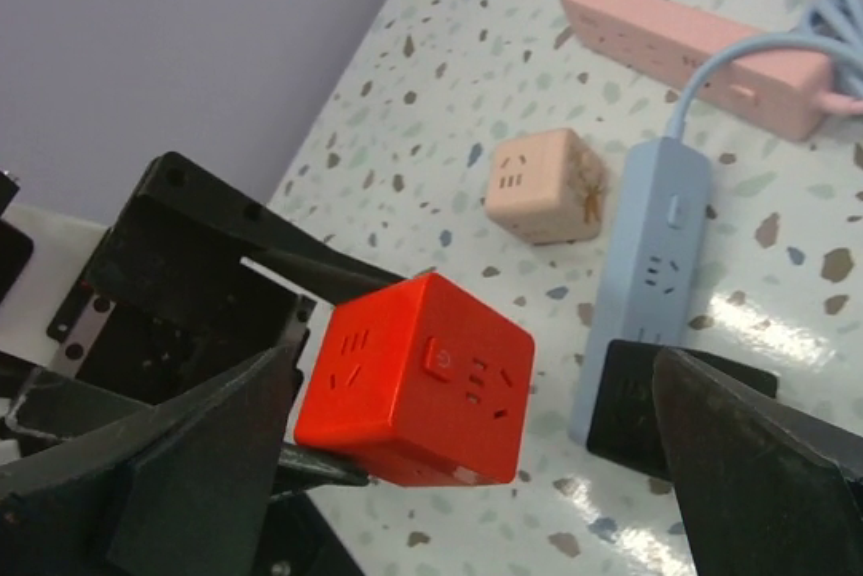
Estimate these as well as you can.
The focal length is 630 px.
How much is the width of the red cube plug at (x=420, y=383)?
7.8 centimetres
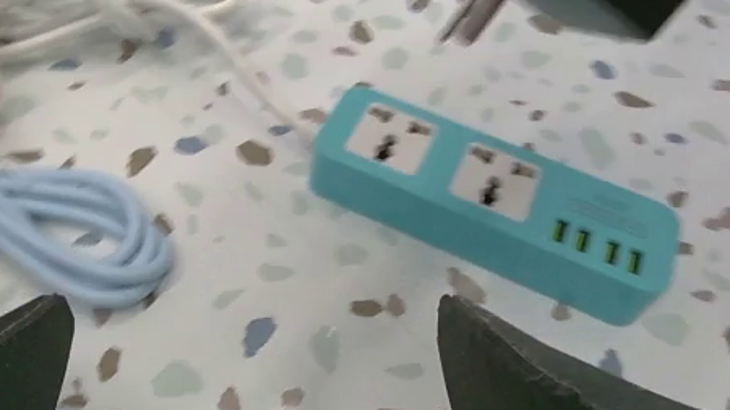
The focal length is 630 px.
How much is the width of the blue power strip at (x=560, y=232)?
5.5 centimetres
